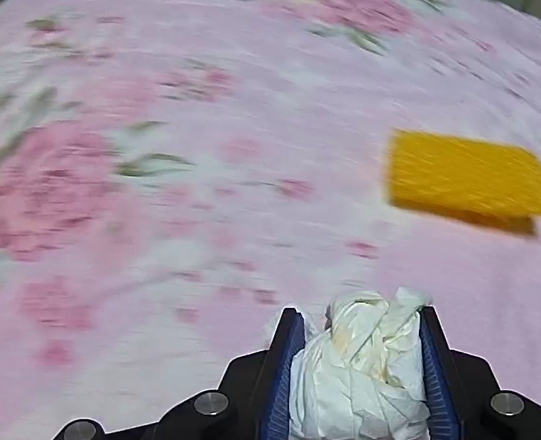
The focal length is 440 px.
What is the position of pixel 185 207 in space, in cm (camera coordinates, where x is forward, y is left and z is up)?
(18.4, 3.6, 0.5)

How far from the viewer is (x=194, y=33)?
0.279 m

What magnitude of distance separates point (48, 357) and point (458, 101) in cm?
25.7

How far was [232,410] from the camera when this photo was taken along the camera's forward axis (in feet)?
0.247

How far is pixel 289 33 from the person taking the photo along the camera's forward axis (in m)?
0.286

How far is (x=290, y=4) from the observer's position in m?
0.317

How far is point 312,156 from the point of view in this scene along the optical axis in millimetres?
208

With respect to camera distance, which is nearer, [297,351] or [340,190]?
[297,351]

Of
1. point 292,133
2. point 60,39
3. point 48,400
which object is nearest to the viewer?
point 48,400

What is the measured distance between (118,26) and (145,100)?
0.100 m

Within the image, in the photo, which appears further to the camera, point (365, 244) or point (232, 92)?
point (232, 92)

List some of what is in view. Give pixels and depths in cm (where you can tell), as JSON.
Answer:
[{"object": "yellow foam net sleeve", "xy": [472, 181]}, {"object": "pink floral cloth", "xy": [142, 206], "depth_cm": 18.3}, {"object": "crumpled white tissue wad", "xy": [358, 384], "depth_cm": 9.7}]

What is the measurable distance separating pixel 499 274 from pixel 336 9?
248 mm

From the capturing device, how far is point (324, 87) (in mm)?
246

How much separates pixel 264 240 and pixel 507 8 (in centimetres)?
40.2

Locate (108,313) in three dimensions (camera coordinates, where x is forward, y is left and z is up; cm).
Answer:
(15.0, 6.0, -3.4)

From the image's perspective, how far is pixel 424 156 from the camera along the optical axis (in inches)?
7.42

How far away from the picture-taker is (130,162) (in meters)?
0.198
